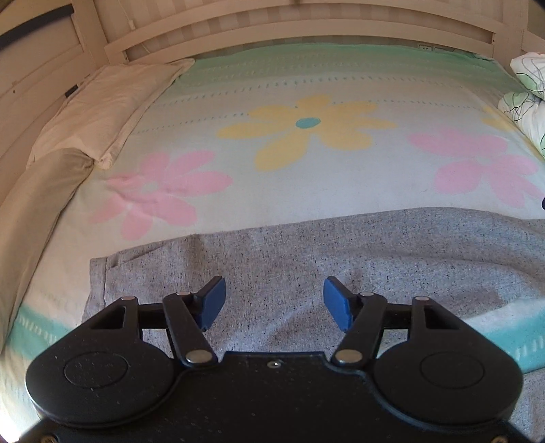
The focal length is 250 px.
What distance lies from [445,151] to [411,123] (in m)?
0.098

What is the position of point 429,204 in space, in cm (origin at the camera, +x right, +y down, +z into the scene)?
(20.7, -2.8, 29.6)

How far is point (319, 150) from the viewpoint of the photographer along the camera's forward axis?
40.9 centimetres

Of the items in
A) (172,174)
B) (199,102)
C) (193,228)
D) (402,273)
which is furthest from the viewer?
(199,102)

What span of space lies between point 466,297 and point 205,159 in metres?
0.455

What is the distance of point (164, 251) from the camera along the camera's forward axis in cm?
30.3

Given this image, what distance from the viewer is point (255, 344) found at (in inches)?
8.66

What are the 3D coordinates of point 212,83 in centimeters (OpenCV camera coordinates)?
(-20.1, -44.8, 69.9)

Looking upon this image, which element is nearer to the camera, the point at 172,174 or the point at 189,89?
the point at 172,174

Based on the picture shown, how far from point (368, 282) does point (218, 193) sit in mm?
253

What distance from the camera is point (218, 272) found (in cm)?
28.4

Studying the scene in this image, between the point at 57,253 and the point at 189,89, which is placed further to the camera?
the point at 189,89

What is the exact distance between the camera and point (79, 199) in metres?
0.451

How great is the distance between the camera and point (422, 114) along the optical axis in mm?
437

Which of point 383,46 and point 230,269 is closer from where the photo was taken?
point 230,269

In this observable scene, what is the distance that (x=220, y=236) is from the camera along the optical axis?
31.2cm

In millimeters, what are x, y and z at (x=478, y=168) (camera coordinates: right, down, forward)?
(344, -97, 323)

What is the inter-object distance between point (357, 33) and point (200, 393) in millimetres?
1099

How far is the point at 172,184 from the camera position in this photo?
420 mm

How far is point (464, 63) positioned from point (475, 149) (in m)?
0.686

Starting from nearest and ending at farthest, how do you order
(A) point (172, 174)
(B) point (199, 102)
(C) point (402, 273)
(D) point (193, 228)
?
1. (C) point (402, 273)
2. (D) point (193, 228)
3. (A) point (172, 174)
4. (B) point (199, 102)

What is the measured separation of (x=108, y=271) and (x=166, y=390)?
330 millimetres

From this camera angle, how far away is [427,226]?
0.267 m
